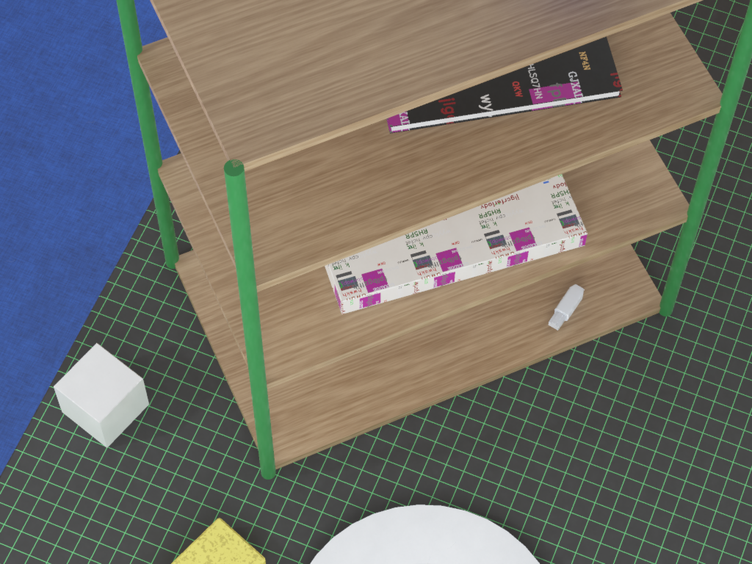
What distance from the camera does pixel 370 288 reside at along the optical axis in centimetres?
167.9

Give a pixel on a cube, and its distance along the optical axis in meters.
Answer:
(101, 395), 1.800 meters

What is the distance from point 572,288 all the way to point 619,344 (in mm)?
73

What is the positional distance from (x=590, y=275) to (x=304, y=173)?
47.2cm

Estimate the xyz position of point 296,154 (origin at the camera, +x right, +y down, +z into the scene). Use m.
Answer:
(-0.066, -0.105, 1.559)

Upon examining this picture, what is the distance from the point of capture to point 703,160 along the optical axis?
1.661 meters

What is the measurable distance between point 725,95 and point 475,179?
22.1 cm

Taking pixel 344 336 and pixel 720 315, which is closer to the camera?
pixel 344 336

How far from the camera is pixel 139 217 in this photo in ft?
9.591

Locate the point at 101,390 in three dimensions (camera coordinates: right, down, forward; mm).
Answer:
(-262, 104, 1803)

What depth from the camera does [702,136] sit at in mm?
2016

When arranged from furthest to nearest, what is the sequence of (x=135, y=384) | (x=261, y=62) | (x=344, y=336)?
1. (x=135, y=384)
2. (x=344, y=336)
3. (x=261, y=62)

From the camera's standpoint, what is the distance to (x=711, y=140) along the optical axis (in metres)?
1.629

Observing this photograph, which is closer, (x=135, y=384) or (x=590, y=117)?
(x=590, y=117)

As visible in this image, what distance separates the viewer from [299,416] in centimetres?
184.6

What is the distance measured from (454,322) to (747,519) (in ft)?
1.134

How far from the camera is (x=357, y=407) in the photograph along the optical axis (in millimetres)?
1851

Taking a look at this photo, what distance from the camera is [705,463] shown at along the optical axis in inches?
72.28
